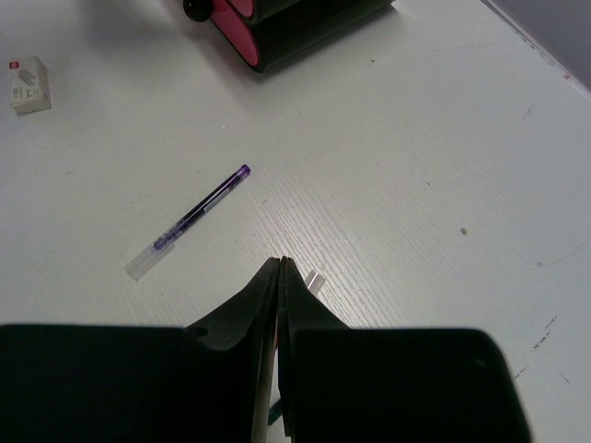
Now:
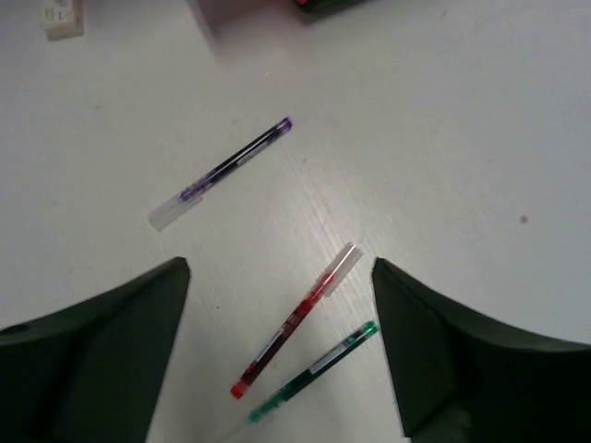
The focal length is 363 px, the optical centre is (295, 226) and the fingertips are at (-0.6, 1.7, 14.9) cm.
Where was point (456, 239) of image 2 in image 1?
[407, 256]
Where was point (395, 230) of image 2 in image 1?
[353, 254]
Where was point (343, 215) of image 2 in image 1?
[304, 246]
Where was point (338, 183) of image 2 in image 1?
[297, 217]
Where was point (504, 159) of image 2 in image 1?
[441, 180]
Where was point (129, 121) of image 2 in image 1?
[100, 182]
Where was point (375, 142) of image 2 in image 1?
[326, 178]
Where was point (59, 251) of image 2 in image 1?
[41, 310]
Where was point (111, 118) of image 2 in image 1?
[82, 181]
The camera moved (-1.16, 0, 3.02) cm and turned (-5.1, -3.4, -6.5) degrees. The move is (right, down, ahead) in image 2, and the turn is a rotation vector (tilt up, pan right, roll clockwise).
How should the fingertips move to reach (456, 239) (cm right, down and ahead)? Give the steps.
In image 1: (407, 256)
Lens distortion: small
Without the rotation = (407, 256) rotated by (5.1, 3.4, 6.5) degrees = (428, 238)
Shift in x = 428 - 456 = -28 px
Pixels from centre = 428 - 295 = 133 px
Depth = (focal length * move right - pixels from centre * move ahead) / shift = (363 * (-1.16) - 133 * 3.02) / (-28) = (-421.08 - 401.66) / (-28) = -822.74 / (-28) = 29.4 cm
Right of the camera = (x - centre x) * depth / focal length = (456 - 295) * 29.4 / 363 = 13.0 cm
Down from the camera = (y - centre y) * depth / focal length = (239 - 226) * 29.4 / 363 = 1.1 cm
Offset = (right, down, depth) - fingertips = (13.0, 1.1, 29.4) - (-0.6, 1.7, 14.9) = (13.6, -0.6, 14.5) cm
Between the fingers? no
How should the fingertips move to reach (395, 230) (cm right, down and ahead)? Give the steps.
In image 1: (353, 254)
Lens distortion: small
Without the rotation = (353, 254) rotated by (5.1, 3.4, 6.5) degrees = (373, 229)
Shift in x = 373 - 395 = -22 px
Pixels from centre = 373 - 295 = 78 px
Depth = (focal length * move right - pixels from centre * move ahead) / shift = (363 * (-1.16) - 78 * 3.02) / (-22) = (-421.08 - 235.56) / (-22) = -656.64 / (-22) = 29.8 cm
Right of the camera = (x - centre x) * depth / focal length = (395 - 295) * 29.8 / 363 = 8.2 cm
Down from the camera = (y - centre y) * depth / focal length = (230 - 226) * 29.8 / 363 = 0.3 cm
Offset = (right, down, depth) - fingertips = (8.2, 0.3, 29.8) - (-0.6, 1.7, 14.9) = (8.8, -1.4, 14.9) cm
Between the fingers? no
